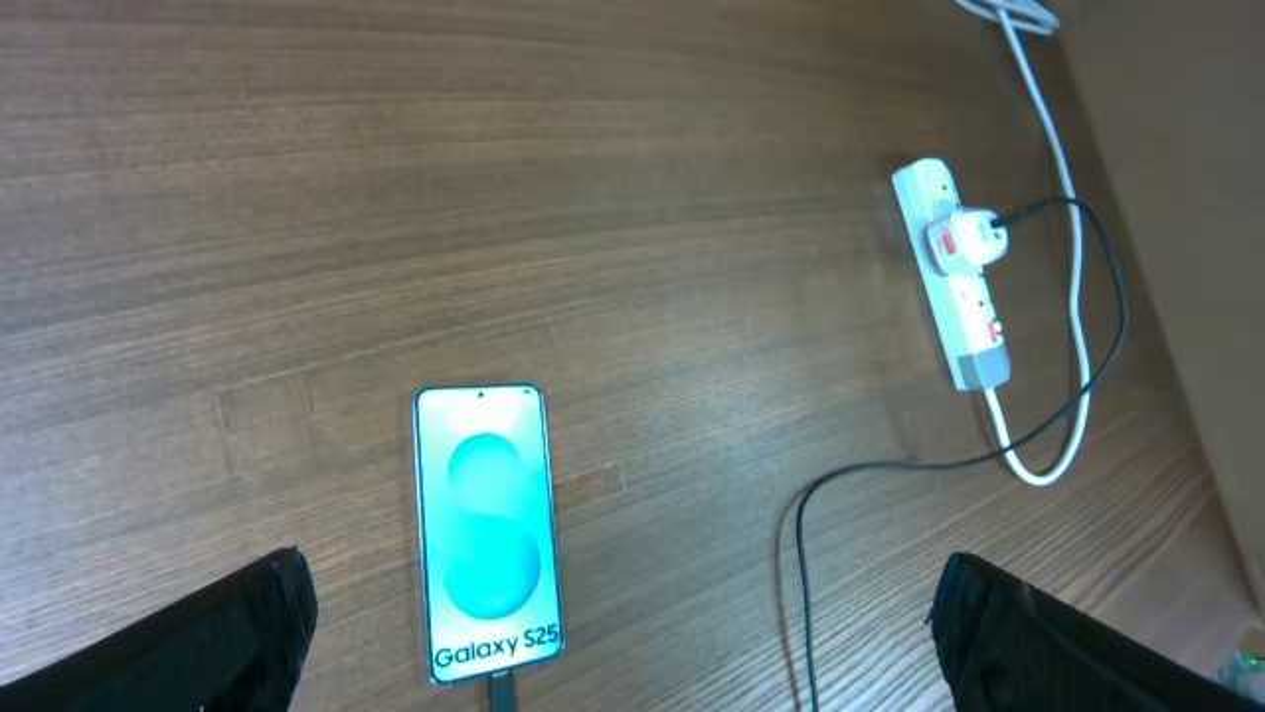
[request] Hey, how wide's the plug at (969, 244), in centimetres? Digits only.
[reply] 6.2
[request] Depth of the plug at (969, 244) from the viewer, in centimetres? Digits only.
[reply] 51.3
